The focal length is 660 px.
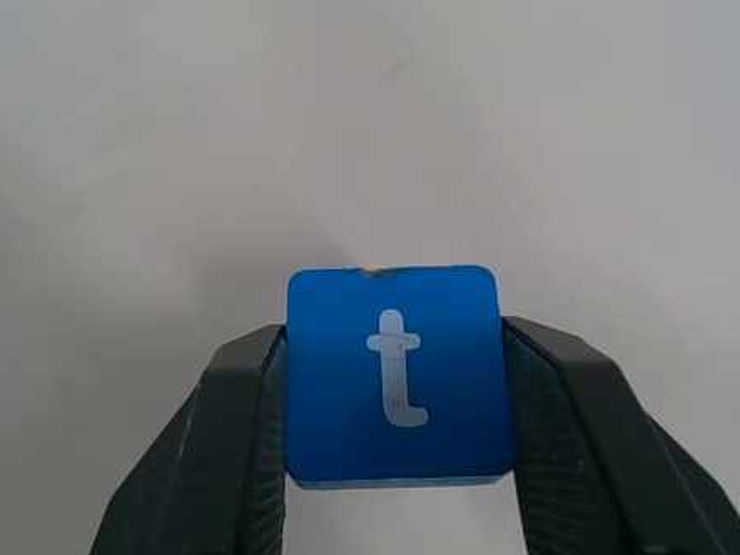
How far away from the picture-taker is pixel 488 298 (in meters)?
0.099

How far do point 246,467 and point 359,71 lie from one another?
0.122 meters

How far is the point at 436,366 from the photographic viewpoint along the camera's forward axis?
93 mm

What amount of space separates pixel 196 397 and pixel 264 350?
14 millimetres

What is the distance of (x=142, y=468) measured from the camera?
0.067m

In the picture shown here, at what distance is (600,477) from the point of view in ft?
0.206

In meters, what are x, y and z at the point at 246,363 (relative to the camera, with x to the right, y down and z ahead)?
(-0.015, 0.010, 0.079)

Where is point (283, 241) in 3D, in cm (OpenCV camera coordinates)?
(-1.9, -0.8, 14.6)

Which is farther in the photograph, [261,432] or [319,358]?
[319,358]

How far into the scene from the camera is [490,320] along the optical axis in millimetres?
97

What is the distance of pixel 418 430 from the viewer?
89 mm

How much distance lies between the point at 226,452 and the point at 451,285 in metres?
0.047

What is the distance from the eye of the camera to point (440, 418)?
9.0 cm

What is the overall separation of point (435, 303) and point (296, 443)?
0.095 ft

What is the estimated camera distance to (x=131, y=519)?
0.062m

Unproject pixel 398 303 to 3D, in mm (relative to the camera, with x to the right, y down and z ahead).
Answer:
(4, 4, 99)

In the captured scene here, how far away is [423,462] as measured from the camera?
0.087 meters

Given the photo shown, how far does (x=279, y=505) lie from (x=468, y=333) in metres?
0.037
